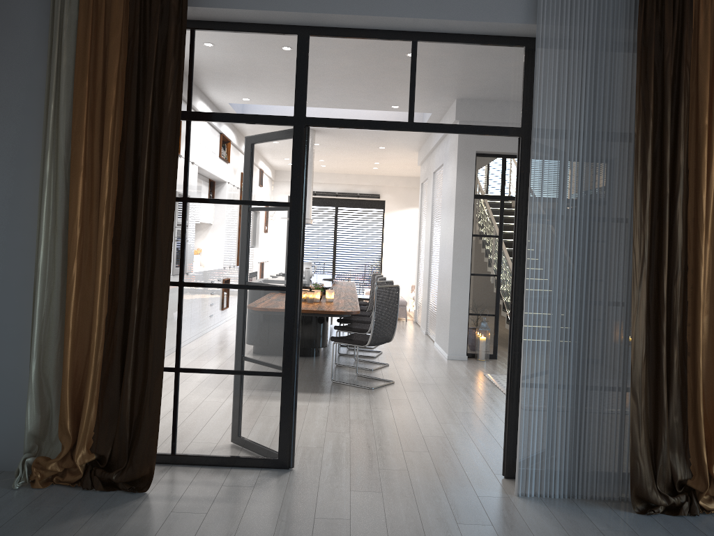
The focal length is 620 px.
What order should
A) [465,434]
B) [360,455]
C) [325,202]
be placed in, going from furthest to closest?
[325,202] → [465,434] → [360,455]

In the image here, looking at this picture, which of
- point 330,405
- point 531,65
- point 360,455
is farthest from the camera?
point 330,405

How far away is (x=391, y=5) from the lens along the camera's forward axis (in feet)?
11.7

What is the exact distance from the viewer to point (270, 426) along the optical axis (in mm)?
3776

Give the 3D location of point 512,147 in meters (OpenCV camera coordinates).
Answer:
(2.01, -1.34, 7.97)

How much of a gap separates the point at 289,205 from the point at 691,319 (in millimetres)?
2404

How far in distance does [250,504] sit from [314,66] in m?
2.53

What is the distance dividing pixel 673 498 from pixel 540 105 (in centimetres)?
229

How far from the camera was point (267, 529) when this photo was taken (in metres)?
2.96

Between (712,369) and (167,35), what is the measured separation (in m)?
3.57

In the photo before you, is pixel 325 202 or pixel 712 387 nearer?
pixel 712 387

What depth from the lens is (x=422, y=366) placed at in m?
7.43

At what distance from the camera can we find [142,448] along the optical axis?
10.9ft

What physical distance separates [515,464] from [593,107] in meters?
2.17

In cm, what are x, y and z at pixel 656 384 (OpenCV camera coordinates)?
(166, 73, 342)

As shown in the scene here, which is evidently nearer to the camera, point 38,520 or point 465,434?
point 38,520

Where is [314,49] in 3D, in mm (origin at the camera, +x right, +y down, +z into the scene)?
(-257, -1235, 3772)

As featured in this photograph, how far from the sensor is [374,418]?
5011 millimetres

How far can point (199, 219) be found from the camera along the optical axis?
377 centimetres

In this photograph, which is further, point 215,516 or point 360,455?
point 360,455

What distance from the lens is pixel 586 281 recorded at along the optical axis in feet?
11.6

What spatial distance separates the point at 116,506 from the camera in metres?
3.14

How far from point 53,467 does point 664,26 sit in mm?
4153
